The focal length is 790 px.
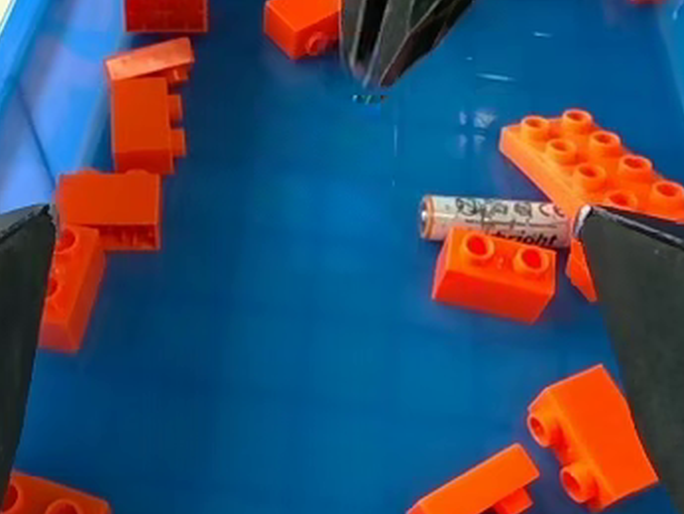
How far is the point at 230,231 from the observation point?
23.2cm

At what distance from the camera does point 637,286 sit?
95mm

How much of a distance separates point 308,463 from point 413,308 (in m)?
0.05

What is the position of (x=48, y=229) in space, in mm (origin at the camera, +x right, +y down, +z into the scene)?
(-38, -3, 98)

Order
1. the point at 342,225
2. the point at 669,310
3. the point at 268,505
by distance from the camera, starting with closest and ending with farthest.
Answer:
the point at 669,310, the point at 268,505, the point at 342,225

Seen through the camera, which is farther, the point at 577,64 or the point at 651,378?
the point at 577,64

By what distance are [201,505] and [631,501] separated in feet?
0.35

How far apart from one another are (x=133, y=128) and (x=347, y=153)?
0.223 ft

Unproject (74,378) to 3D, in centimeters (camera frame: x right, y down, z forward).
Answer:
(-7.0, 3.2, 20.2)

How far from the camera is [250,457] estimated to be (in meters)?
0.20

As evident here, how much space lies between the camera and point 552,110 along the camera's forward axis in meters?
0.27

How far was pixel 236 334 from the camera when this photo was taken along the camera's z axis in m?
0.22

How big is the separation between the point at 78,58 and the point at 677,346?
7.54 inches

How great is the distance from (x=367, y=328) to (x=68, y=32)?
119 millimetres

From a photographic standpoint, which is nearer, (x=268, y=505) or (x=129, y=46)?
(x=268, y=505)

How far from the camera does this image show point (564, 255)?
0.784ft

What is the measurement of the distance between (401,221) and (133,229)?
3.14 inches

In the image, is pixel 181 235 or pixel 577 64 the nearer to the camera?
pixel 181 235

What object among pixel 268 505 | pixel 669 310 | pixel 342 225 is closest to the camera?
pixel 669 310

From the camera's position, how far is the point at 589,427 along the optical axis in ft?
0.65

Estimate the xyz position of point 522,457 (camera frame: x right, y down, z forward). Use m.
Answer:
(0.042, 0.047, 0.197)

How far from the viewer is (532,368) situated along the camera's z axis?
8.71 inches

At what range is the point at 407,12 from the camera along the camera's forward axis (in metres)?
0.18
